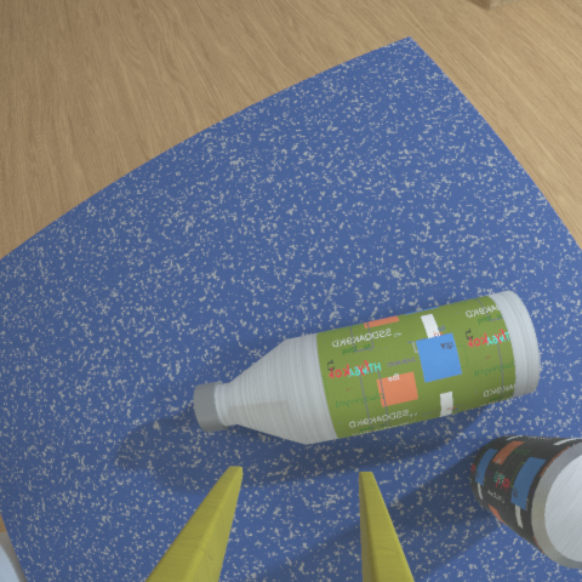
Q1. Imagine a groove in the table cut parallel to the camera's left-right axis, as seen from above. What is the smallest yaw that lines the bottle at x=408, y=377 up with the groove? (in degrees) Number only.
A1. 10

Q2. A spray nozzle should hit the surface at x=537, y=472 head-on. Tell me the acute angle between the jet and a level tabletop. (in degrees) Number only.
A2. 1

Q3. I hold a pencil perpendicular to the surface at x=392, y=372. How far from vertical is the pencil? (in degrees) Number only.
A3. 6

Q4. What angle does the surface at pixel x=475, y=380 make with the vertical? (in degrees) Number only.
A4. 58

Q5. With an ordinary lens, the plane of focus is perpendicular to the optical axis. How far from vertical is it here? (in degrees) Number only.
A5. 71

